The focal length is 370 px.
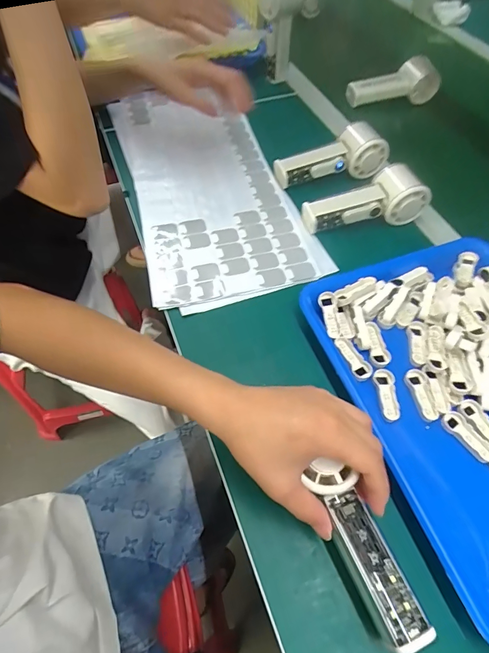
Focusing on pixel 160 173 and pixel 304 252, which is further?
pixel 160 173

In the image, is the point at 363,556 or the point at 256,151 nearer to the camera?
the point at 363,556

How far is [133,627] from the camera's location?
1.317 feet

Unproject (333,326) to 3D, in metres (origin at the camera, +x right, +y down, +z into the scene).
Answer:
(0.095, 0.000, 0.398)

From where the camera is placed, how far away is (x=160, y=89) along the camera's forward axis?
0.609m

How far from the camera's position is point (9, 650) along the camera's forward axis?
12.99 inches

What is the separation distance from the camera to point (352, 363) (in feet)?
1.240

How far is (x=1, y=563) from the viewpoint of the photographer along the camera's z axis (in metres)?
0.376

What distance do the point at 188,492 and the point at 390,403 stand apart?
0.309 m

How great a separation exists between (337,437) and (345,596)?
13.5cm

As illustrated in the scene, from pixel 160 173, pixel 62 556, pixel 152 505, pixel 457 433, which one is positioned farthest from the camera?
pixel 160 173

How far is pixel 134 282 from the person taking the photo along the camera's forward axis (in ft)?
4.397

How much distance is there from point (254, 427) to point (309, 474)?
6.0 cm

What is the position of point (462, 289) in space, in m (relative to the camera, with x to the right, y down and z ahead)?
(0.248, -0.042, 0.423)

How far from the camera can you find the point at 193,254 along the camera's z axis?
1.524 ft

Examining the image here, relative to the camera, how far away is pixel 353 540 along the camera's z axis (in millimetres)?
267

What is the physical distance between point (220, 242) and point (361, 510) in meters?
0.334

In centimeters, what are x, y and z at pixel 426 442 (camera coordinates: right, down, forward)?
(16.8, 10.7, 34.4)

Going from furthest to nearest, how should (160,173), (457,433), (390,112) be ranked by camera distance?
(390,112), (160,173), (457,433)

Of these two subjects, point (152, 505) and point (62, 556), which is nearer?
point (62, 556)

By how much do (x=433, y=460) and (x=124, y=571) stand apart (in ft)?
1.223

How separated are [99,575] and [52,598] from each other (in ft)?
0.193

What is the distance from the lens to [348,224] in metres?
0.482
